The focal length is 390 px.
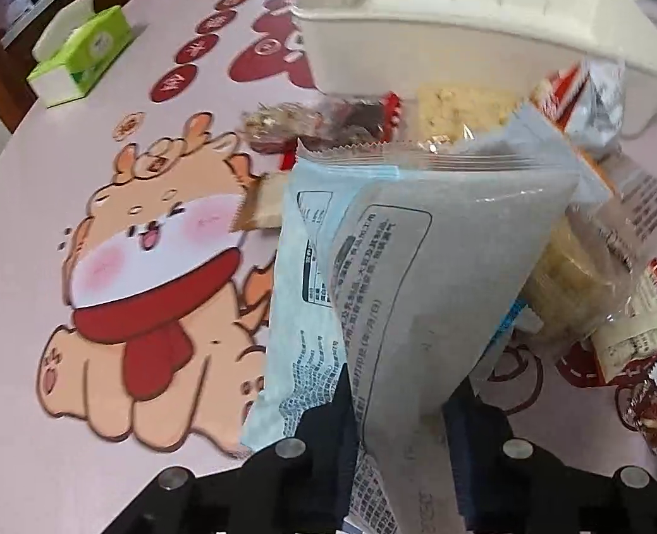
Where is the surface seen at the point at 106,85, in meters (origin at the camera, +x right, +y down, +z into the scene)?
(-0.291, -0.225, 0.396)

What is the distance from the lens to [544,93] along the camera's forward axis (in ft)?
0.57

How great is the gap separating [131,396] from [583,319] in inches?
10.44

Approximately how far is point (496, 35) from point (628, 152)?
0.528ft

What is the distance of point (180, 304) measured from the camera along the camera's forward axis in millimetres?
240

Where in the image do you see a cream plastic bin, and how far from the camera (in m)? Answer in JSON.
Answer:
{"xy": [462, 19], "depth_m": 0.210}

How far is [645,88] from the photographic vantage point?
0.657 feet

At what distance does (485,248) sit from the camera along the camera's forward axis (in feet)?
0.24

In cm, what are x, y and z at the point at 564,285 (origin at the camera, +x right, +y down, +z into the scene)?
(11.5, 0.8, 16.5)

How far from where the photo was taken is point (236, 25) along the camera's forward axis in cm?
40.4

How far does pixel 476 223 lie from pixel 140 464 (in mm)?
231

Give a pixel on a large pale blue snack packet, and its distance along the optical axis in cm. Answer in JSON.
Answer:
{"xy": [399, 291], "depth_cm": 8.1}

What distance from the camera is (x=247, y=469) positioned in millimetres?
71

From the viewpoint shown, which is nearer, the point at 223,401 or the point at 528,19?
the point at 223,401

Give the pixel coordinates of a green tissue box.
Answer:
(82, 55)

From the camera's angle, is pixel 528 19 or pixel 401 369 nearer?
pixel 401 369

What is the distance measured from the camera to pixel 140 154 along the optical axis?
0.31m

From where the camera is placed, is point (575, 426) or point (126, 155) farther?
point (126, 155)

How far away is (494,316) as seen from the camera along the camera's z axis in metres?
0.08

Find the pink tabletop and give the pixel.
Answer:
(51, 456)

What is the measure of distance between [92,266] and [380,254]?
0.27 meters
